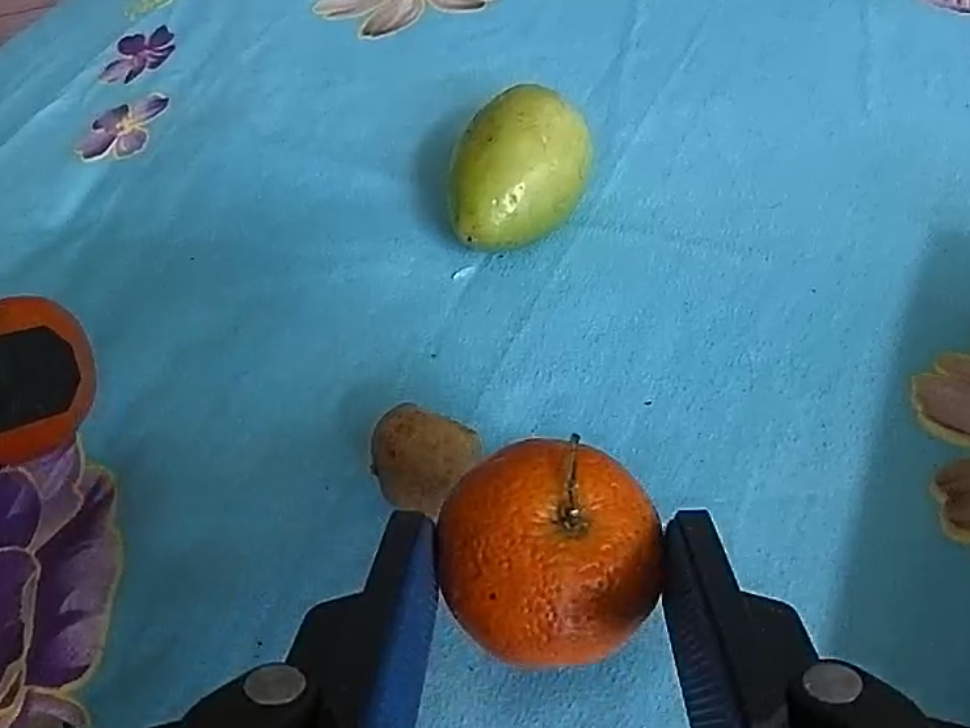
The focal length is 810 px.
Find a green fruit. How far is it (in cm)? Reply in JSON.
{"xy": [519, 168], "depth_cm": 20.2}
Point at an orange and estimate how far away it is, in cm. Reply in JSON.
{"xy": [548, 541], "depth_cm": 10.7}
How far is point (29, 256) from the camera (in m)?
0.244
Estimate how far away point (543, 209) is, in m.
0.206
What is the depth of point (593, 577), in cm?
10.7
